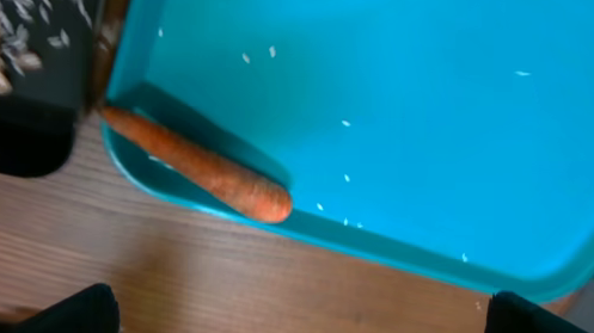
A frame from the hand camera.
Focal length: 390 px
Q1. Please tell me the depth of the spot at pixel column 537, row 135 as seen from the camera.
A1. Somewhere near 11.0in.

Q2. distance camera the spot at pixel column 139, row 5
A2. 7.7in, roughly.

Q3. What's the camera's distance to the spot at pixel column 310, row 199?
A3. It's roughly 10.9in from the lens.

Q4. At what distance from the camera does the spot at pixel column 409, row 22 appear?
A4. Looks like 9.1in.

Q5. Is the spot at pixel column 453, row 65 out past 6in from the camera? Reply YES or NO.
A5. YES

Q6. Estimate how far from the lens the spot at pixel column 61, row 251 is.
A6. Approximately 10.7in.

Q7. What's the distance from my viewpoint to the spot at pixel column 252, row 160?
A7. Its depth is about 10.1in.

